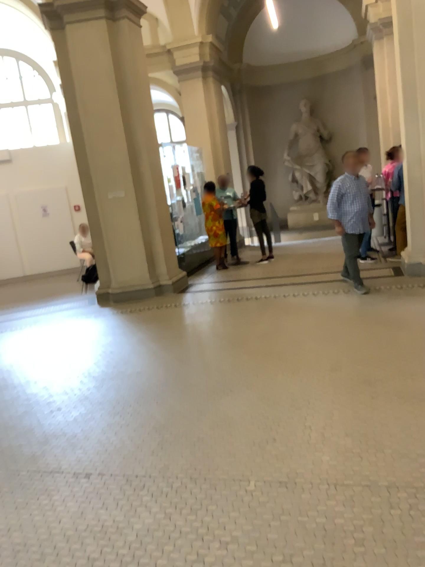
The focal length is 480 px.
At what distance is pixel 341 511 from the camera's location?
83.0 inches

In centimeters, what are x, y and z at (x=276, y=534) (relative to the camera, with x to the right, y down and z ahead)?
(27, 107, 203)

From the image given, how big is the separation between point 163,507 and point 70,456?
88cm

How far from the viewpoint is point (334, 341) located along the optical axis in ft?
14.0

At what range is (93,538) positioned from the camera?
85.4 inches

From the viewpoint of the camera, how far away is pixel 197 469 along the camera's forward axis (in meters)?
2.58

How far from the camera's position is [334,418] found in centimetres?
291

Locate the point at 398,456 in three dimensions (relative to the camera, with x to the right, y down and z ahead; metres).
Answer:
(0.95, 0.90, 2.45)

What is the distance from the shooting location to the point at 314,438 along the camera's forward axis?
2.72 m

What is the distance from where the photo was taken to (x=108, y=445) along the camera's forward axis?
2.99 metres

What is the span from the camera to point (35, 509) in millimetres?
2447

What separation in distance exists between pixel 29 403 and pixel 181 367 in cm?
126

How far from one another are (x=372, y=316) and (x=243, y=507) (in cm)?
300

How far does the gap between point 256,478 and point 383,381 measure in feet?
4.45

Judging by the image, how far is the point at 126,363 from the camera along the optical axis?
14.5 feet

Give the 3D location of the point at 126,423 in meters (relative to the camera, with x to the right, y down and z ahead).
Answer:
(-0.59, 0.96, 3.25)
